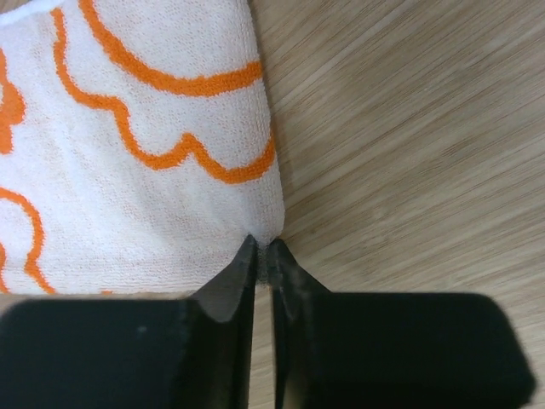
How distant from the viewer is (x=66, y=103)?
0.15 metres

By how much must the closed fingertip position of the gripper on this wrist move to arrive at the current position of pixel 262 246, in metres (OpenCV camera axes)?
(-0.001, 0.000, 0.000)

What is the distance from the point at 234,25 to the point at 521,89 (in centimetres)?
10.0

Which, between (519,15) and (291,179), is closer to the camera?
(519,15)

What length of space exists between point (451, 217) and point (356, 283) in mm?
48

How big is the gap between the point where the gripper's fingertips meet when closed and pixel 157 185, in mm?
57

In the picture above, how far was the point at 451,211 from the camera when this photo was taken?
0.13 meters

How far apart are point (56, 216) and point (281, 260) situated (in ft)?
0.43

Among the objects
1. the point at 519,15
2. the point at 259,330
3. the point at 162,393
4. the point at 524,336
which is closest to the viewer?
the point at 162,393

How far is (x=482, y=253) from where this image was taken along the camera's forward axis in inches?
5.01

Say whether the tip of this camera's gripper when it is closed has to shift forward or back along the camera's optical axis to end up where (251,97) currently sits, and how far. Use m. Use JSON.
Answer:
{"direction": "back", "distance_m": 0.019}

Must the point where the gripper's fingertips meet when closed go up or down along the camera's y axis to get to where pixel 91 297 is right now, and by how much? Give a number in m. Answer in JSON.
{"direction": "down", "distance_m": 0.032}

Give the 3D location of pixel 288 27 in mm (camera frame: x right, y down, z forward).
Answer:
(6, -66, 124)

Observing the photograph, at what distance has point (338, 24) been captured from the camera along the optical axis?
118 millimetres

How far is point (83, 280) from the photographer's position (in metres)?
0.18

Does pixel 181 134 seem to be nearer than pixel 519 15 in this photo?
No

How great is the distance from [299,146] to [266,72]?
3.1 centimetres

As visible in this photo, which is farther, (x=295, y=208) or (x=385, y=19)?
(x=295, y=208)

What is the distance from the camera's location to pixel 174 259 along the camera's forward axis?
162 millimetres

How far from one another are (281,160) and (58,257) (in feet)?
0.45

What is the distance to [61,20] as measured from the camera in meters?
0.14

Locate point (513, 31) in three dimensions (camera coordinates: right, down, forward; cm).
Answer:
(7.5, -5.5, 10.3)

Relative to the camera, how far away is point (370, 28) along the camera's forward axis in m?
0.12

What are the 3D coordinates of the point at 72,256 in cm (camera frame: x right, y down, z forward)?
(-10.9, 2.7, 18.0)

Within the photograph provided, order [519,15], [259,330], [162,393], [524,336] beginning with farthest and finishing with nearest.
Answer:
[259,330] > [524,336] > [519,15] > [162,393]

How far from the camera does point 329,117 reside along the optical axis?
129 mm

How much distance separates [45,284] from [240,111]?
0.500 ft
